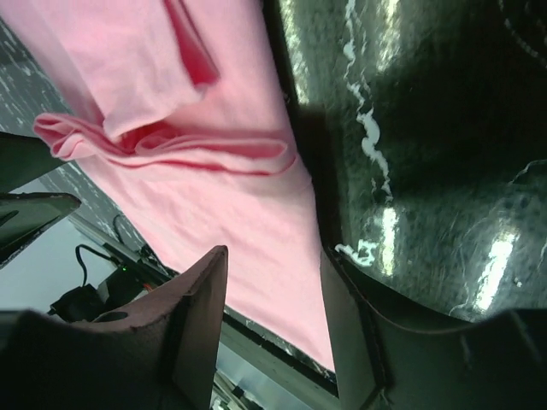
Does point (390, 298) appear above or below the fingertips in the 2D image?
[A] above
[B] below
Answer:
B
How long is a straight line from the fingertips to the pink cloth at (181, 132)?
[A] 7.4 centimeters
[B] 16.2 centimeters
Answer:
A
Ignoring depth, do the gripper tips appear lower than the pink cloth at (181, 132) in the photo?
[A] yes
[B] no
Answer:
A
